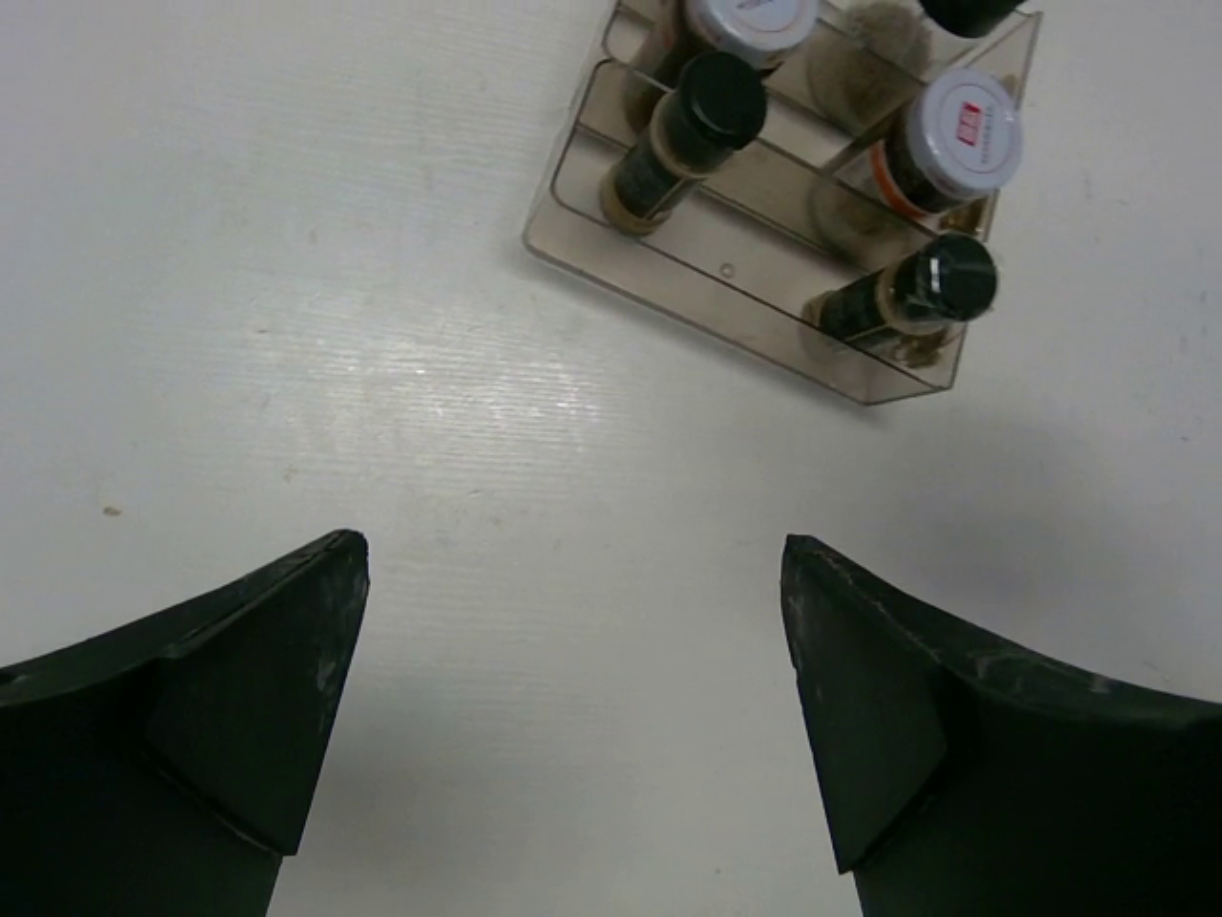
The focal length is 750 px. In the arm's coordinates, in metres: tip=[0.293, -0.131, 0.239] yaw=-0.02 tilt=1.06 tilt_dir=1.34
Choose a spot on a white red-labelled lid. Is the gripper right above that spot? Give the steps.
White red-labelled lid: at (965, 128)
Where the gripper would land: (427, 562)
Offset right in the picture: about 0.234 m
Offset up in the picture: about 0.206 m
Picture right, in the arm's axes = (cos(yaw), sin(yaw)) = (cos(-0.02), sin(-0.02)) = (1.000, -0.020)
Picture up, in the arm's axes = (-sin(yaw), cos(yaw)) = (0.020, 1.000)
Move = offset right * picture right + offset up * picture up = 0.234 * (1.000, -0.020) + 0.206 * (0.020, 1.000) = (0.238, 0.201) m
New position = tip + move = (0.293, -0.131) + (0.238, 0.201) = (0.531, 0.070) m
Distance to move = sqrt(0.238^2 + 0.201^2) = 0.312 m
Lined up (within 0.02 m)? 0.312 >= 0.02, so no
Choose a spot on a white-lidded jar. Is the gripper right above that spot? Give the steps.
White-lidded jar: at (760, 33)
Where the gripper would land: (427, 562)
Offset right in the picture: about 0.122 m
Offset up in the picture: about 0.229 m
Picture right, in the arm's axes = (cos(yaw), sin(yaw)) = (cos(-0.02), sin(-0.02)) = (1.000, -0.020)
Picture up, in the arm's axes = (-sin(yaw), cos(yaw)) = (0.020, 1.000)
Move = offset right * picture right + offset up * picture up = 0.122 * (1.000, -0.020) + 0.229 * (0.020, 1.000) = (0.127, 0.227) m
New position = tip + move = (0.293, -0.131) + (0.127, 0.227) = (0.420, 0.096) m
Distance to move = sqrt(0.127^2 + 0.227^2) = 0.260 m
Lined up (within 0.02 m)? 0.260 >= 0.02, so no
